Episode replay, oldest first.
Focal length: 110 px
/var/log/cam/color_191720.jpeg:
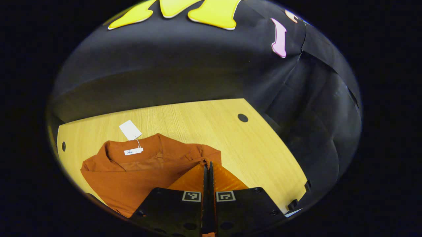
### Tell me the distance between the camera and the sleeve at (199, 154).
0.270 meters

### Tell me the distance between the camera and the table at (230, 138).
0.356 meters

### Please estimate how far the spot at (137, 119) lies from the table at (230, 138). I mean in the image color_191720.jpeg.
0.324 meters

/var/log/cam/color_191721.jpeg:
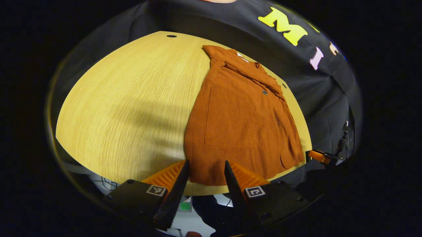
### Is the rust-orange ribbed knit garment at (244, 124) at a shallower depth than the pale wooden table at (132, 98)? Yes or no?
no

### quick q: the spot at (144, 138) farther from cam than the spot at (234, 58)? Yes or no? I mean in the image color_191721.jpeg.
no

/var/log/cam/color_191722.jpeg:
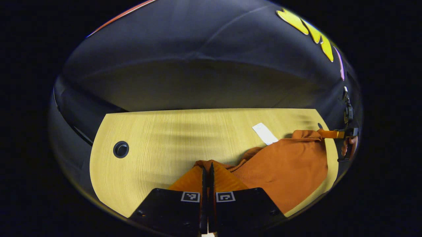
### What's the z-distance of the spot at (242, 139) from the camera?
0.284 meters

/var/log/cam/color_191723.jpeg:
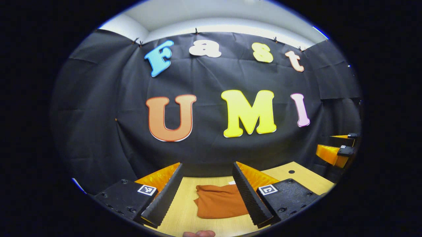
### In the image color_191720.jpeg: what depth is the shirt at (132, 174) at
0.159 meters

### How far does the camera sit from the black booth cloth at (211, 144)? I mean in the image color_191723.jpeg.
0.534 meters

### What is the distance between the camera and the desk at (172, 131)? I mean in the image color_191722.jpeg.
0.288 meters

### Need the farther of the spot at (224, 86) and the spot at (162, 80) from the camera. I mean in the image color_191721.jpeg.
the spot at (224, 86)

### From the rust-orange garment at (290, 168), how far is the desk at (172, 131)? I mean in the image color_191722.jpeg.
0.357 meters

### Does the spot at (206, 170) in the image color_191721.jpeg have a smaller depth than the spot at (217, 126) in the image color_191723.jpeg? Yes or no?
yes

